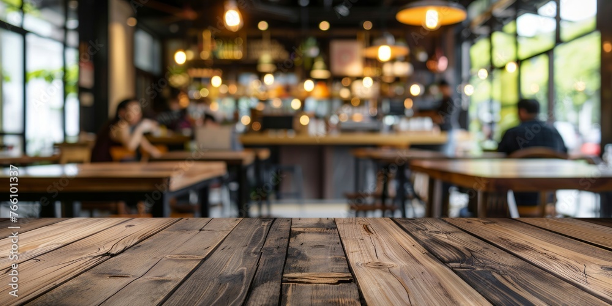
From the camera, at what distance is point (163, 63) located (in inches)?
408

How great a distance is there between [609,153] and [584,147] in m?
2.25

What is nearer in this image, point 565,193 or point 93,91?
point 565,193

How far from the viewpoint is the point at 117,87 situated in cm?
808

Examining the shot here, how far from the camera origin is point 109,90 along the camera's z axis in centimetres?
777

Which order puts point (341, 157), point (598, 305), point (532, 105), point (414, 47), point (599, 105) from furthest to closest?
point (414, 47) → point (341, 157) → point (599, 105) → point (532, 105) → point (598, 305)

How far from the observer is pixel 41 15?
631cm

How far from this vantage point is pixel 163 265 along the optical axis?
656 mm

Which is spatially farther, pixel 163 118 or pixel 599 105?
pixel 163 118

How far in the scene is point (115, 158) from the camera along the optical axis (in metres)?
3.13

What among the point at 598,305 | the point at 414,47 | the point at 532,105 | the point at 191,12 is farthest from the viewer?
the point at 414,47

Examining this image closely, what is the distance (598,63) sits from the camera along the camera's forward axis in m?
5.00

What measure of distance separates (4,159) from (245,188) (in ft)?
5.86

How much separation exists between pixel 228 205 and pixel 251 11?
4.16 meters

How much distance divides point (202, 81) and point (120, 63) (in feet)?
5.02

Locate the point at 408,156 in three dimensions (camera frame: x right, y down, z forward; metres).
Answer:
(0.80, 0.03, 3.38)

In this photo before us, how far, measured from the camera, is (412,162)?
8.51 ft

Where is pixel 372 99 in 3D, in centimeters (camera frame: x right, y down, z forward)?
(125, -101, 818)

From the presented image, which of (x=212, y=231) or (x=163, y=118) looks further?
(x=163, y=118)

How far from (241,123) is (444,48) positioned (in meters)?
4.28

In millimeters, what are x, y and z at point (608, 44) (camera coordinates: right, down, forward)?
(3263, -1171, 4688)

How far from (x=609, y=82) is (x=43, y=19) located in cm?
743

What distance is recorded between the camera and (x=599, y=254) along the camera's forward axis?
2.43 feet
